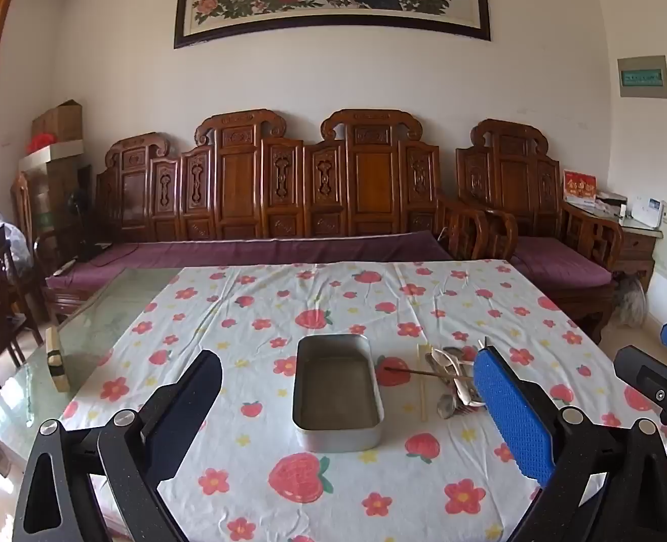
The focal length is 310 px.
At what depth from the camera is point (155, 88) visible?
4.583ft

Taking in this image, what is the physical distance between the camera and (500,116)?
1.417m

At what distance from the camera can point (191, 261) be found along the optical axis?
1.297m

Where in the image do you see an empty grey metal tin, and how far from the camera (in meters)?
(338,393), 0.481 meters

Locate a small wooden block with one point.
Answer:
(57,360)

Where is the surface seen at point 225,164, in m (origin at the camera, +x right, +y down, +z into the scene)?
(-0.581, -0.562, 1.522)

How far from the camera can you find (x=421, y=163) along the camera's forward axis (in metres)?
1.489

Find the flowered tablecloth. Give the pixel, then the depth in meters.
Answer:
[348, 492], 0.317 meters

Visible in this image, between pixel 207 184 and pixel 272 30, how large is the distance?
0.926m

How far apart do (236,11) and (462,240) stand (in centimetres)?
169.1

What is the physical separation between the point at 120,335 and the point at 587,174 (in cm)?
248.1

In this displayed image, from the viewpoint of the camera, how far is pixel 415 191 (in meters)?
1.518

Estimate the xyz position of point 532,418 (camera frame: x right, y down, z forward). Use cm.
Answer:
(5.5, 4.2, 6.7)

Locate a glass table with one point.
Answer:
(90, 324)

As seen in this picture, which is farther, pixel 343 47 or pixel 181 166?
pixel 181 166

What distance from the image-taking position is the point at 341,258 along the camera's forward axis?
50.89 inches

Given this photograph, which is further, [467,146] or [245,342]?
[467,146]

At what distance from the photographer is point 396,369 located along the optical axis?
1.716 ft

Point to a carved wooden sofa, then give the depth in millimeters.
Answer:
[298, 203], 1546 millimeters

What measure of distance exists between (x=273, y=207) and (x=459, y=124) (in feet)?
3.605

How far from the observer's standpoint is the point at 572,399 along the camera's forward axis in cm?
39.2

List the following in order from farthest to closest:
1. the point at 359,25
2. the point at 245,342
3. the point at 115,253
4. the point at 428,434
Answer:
the point at 115,253, the point at 359,25, the point at 245,342, the point at 428,434
